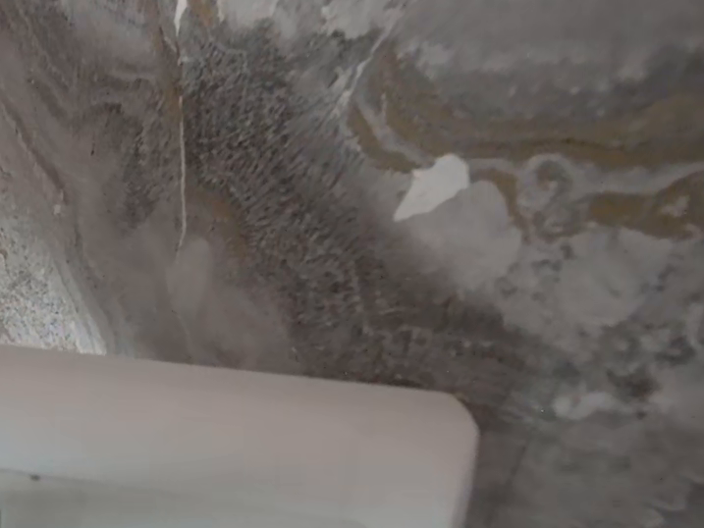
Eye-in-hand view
[request] how about the spot at pixel (406, 80), is it farther than 30 cm from the camera
Return JSON.
[reply] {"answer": false}
[request] I'm wondering how far the spot at pixel (305, 510) is from the spot at pixel (601, 110). (Unit: cm) Return JSON.
[reply] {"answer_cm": 6.8}
[request] Of the two, the spot at pixel (68, 106) and the spot at pixel (457, 110), which is closest to the camera? Return JSON.
[reply] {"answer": "spot at pixel (457, 110)"}
[request] Could you estimate how far the spot at pixel (607, 127) is from the camera, in cm? Return JSON.
[reply] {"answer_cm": 11.7}
[request] What is the direct line distance between the spot at pixel (457, 110) and the spot at pixel (68, 106), in cm? Return JSON.
[reply] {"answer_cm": 8.8}
[request] how far away is the spot at pixel (305, 510) from the camera in this shot
(Unit: cm) Return JSON.
[reply] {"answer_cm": 9.9}
[request] Please tell me the depth of the spot at pixel (601, 110) as seen from the camera. (Unit: cm) Return JSON.
[reply] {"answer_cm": 11.8}
